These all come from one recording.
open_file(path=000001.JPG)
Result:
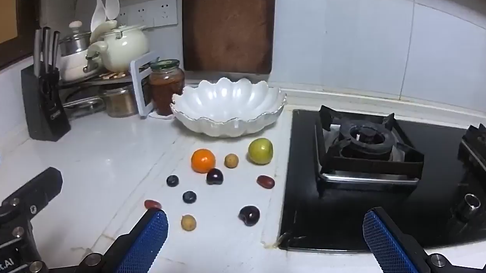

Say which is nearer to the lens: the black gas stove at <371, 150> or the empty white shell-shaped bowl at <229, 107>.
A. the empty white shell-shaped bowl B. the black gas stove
B. the black gas stove
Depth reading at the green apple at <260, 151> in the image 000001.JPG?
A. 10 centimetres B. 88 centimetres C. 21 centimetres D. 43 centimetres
D. 43 centimetres
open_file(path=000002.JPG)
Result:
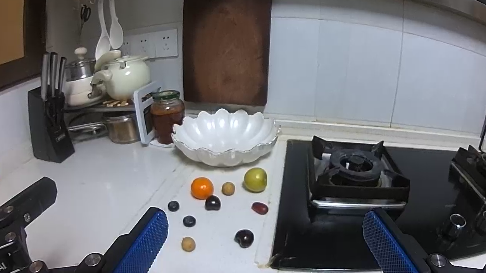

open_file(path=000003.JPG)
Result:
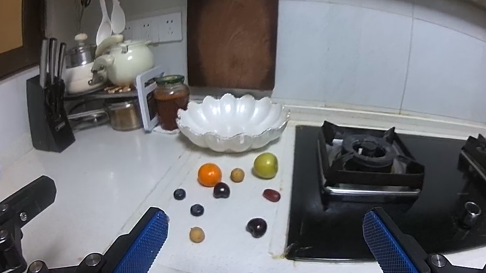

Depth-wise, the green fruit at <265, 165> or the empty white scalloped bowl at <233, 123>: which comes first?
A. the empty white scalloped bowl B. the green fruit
B. the green fruit
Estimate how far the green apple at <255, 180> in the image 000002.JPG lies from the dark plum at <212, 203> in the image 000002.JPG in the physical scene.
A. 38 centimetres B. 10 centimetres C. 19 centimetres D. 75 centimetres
B. 10 centimetres
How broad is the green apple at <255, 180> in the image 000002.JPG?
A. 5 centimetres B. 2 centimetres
A. 5 centimetres
